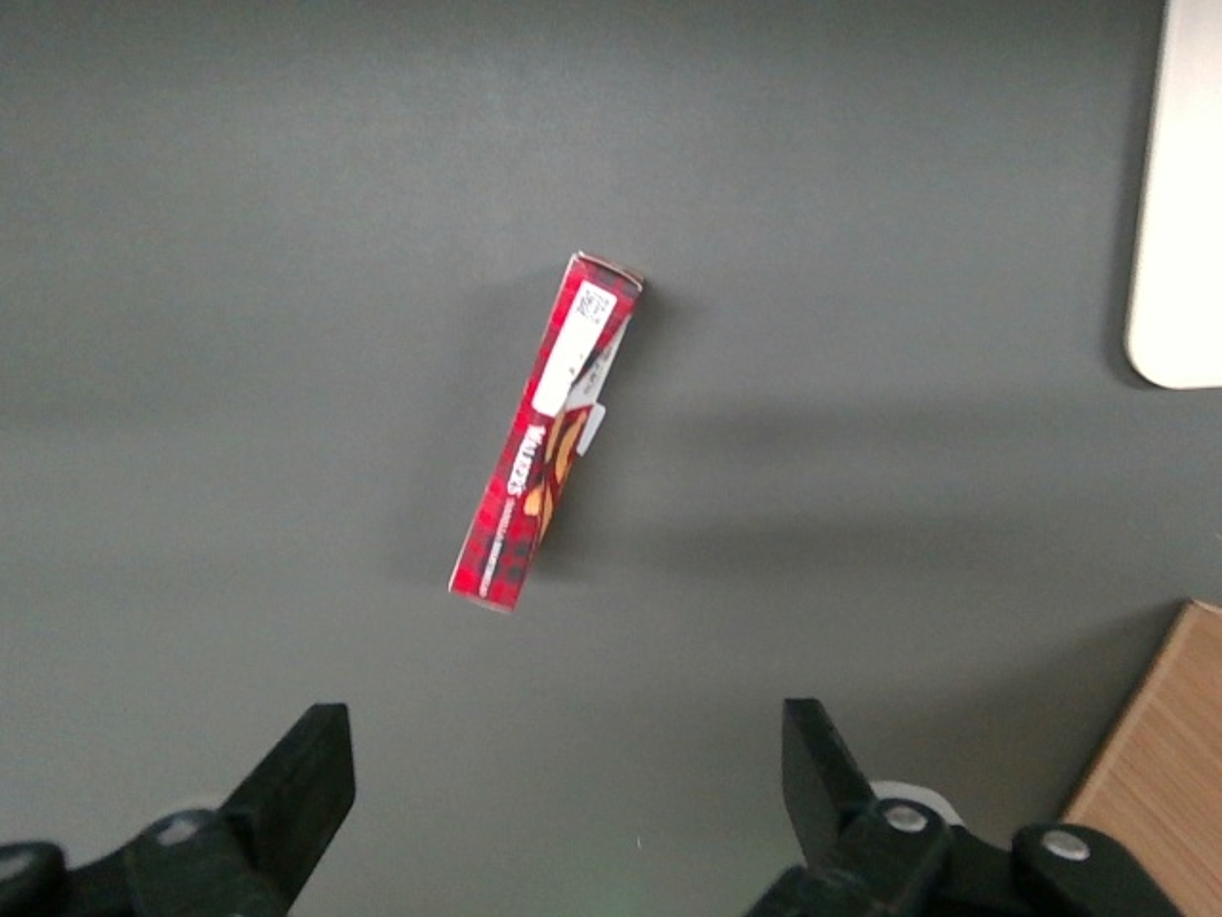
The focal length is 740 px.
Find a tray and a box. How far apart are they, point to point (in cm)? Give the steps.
Tray: pixel (1180, 230), depth ≈ 45.8 cm
Box: pixel (545, 459), depth ≈ 41.2 cm
Offset in the image plane ≈ 41.6 cm
Depth offset = 45.8 − 41.2 = 4.6 cm
Distance = √(offset in the image plane² + depth offset²) = √(41.6² + 4.6²) = 41.9 cm
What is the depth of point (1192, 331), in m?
0.475
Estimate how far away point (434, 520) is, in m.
0.539
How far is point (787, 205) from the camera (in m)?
0.469
